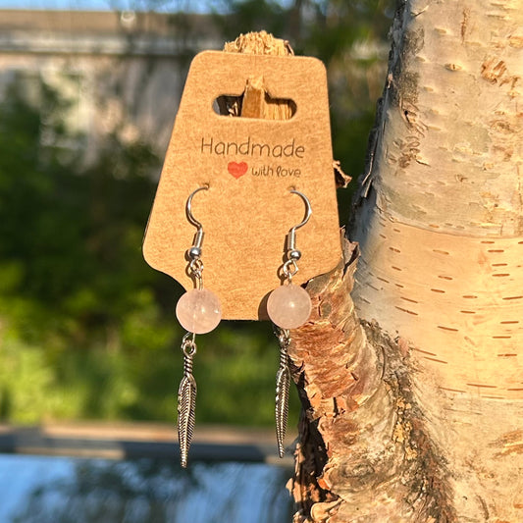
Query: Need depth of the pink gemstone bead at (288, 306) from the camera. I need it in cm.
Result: approx. 19.7 centimeters
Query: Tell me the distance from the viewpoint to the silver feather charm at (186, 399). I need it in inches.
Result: approx. 8.3 inches
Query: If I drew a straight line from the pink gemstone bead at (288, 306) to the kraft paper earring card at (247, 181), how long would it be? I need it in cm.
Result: approx. 2.5 centimeters
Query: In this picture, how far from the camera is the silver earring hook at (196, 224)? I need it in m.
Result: approx. 0.201 meters
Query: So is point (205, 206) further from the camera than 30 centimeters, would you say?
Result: no
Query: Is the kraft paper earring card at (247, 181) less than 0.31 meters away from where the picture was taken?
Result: yes
